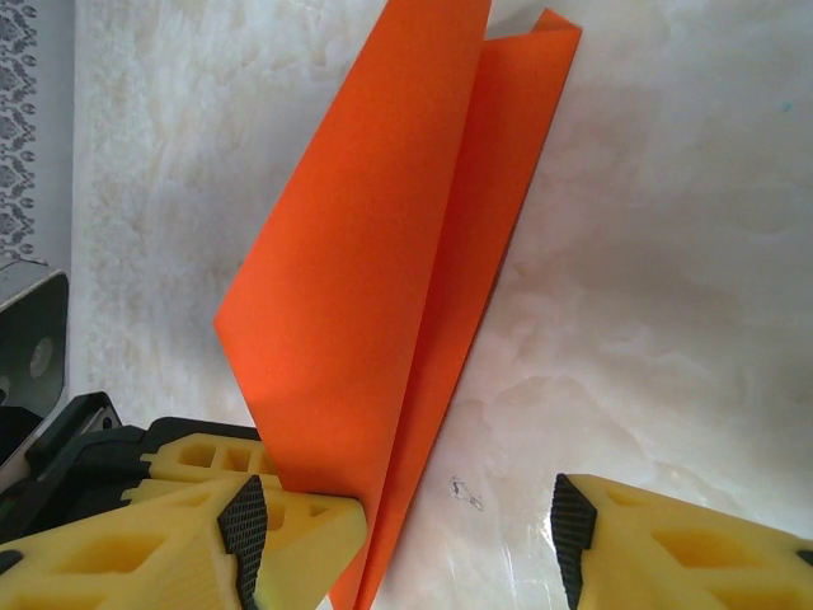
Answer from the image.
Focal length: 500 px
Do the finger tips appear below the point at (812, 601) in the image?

no

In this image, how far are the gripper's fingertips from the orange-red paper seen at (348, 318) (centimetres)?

4.8

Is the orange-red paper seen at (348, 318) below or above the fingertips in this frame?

above

